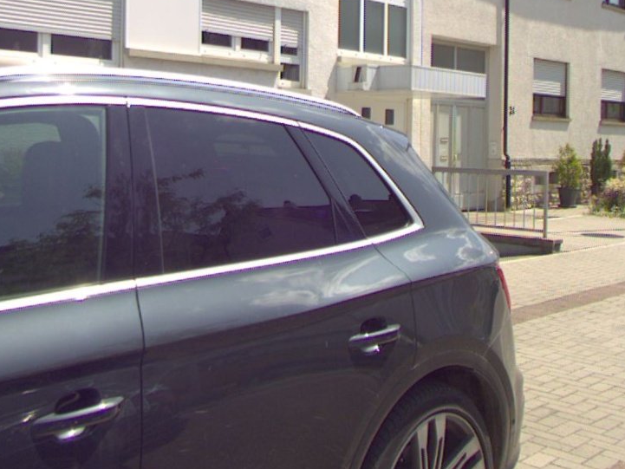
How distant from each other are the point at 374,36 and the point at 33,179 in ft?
52.4

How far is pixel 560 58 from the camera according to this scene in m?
21.4

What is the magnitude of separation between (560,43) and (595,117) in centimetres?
254

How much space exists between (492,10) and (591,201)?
4.44 metres

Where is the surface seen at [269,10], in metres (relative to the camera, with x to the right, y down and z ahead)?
(-0.70, -3.44, 13.61)

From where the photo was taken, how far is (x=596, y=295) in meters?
8.81

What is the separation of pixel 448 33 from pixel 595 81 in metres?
6.50

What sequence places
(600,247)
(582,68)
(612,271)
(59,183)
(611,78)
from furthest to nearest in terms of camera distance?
(611,78)
(582,68)
(600,247)
(612,271)
(59,183)

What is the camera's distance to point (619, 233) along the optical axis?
14.8 m

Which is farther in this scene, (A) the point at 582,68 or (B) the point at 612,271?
(A) the point at 582,68

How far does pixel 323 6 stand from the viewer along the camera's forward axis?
1452 cm

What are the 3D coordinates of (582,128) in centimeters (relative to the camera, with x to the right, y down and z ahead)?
(649, -254, 2227)

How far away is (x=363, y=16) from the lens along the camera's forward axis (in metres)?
17.3

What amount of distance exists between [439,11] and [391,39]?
1.15 m

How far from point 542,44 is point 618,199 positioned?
3776 mm

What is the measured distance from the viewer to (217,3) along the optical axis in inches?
501

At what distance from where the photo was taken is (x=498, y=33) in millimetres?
18946

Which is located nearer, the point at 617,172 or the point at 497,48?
the point at 497,48

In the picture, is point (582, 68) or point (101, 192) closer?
point (101, 192)

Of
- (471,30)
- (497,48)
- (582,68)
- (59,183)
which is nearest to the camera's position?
(59,183)

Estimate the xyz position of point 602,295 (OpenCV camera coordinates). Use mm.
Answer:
(2681, 524, 8786)

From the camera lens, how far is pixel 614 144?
72.8ft

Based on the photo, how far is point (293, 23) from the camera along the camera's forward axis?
14086 mm
